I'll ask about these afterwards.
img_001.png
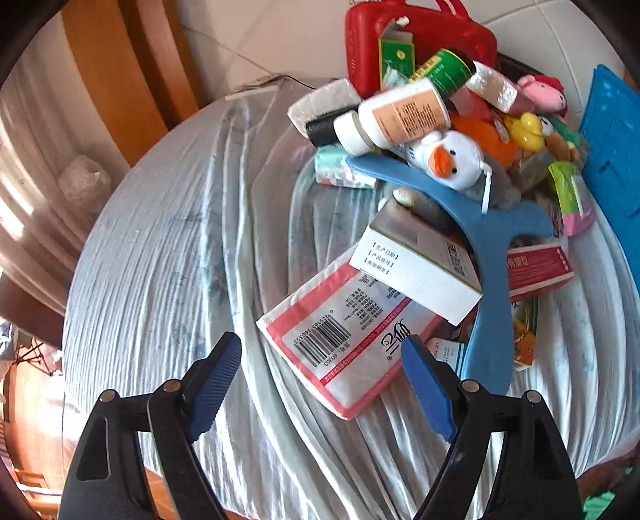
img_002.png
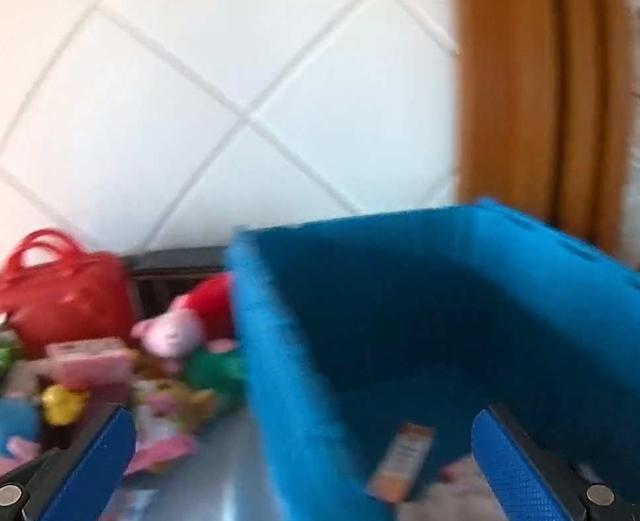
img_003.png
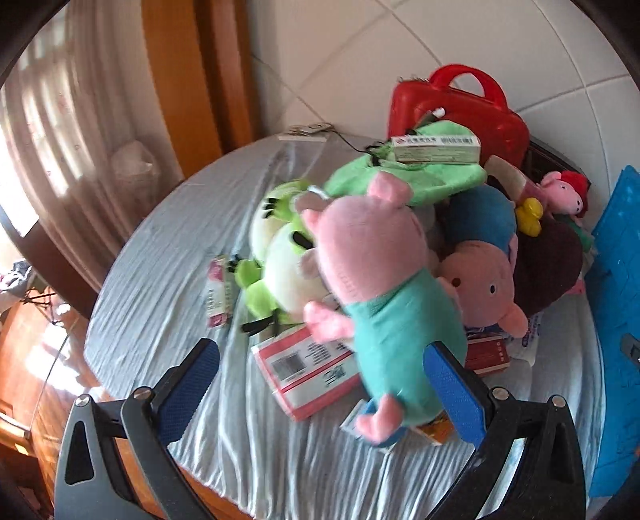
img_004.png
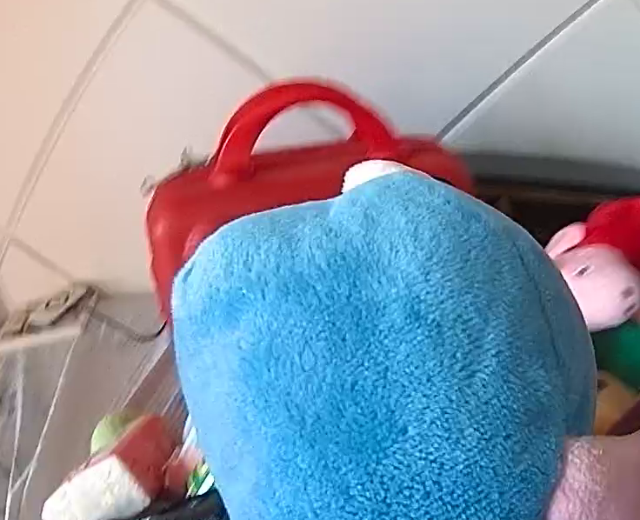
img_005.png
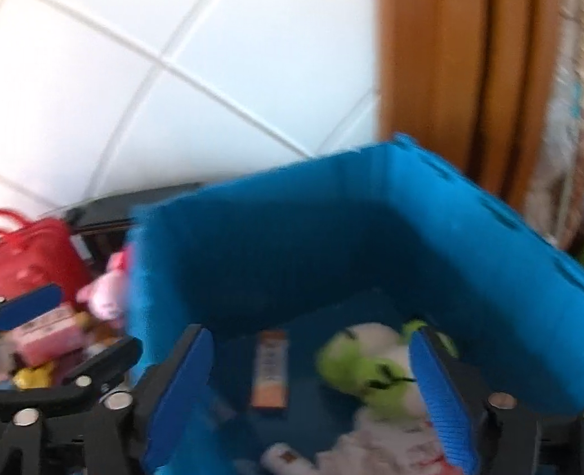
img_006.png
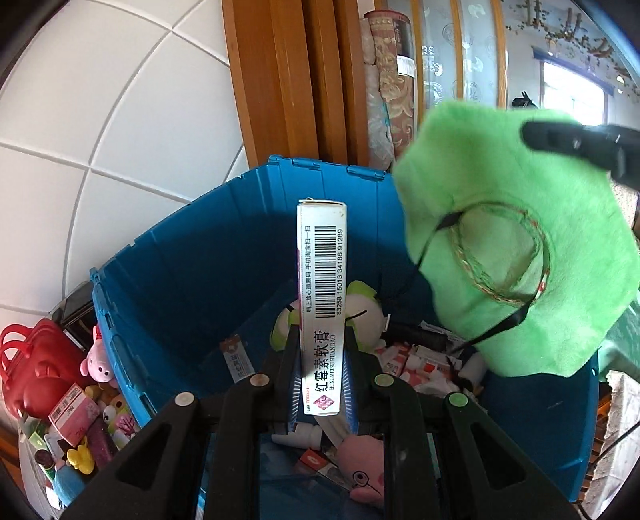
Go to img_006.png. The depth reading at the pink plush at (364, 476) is 0.20 m.
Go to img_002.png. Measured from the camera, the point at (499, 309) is 0.57 m away.
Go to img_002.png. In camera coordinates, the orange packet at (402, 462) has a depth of 0.47 m.
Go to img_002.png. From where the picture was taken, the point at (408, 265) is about 0.60 m away.
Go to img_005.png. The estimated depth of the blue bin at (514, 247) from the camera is 0.31 m.
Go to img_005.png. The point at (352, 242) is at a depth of 0.56 m.
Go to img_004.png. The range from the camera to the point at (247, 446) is 0.08 m.
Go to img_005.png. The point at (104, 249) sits 0.63 m from the camera.
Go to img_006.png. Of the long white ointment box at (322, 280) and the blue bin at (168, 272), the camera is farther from the blue bin.
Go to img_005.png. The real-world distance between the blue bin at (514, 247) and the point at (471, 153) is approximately 0.50 m.
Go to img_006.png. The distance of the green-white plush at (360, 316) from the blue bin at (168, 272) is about 0.31 m.
